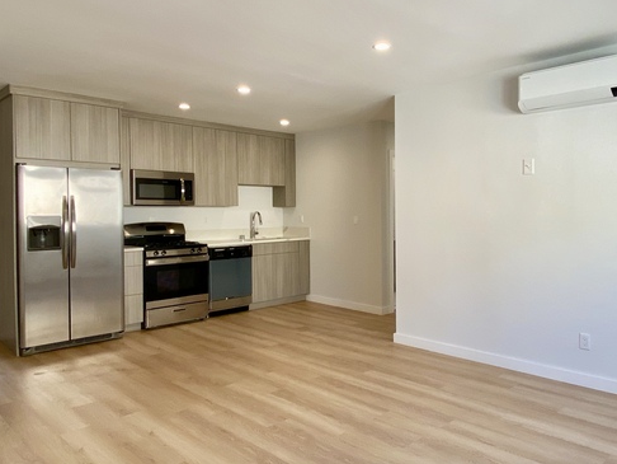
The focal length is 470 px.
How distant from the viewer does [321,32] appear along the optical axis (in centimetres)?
312

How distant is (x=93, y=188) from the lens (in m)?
5.13

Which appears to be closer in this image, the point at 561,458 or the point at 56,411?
the point at 561,458

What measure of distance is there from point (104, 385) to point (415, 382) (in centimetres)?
244

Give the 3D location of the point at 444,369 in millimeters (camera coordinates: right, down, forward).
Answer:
(1191, 1168, 3972)

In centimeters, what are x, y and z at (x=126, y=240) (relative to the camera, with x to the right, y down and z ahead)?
(-212, 9, 588)

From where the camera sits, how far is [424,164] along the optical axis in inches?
177

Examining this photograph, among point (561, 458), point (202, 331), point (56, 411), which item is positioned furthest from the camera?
point (202, 331)

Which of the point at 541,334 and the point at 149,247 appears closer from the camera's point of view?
the point at 541,334

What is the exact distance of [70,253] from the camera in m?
5.01

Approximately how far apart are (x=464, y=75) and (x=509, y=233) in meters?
1.45

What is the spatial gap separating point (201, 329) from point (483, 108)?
3958mm

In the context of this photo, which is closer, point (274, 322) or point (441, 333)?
point (441, 333)

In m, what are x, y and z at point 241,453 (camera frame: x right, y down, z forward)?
(-0.35, 1.23, 2.72)

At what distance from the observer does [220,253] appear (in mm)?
6318

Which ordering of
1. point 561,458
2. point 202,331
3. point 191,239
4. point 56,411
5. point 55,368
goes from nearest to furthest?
point 561,458 → point 56,411 → point 55,368 → point 202,331 → point 191,239

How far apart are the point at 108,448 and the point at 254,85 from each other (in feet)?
10.3

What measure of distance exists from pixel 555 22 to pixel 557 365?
2566mm

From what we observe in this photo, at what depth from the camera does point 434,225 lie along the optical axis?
444 centimetres

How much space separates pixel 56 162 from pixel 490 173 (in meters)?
4.17

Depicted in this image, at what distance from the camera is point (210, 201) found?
260 inches

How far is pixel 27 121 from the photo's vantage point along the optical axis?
474 centimetres

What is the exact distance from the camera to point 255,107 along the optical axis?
551 cm
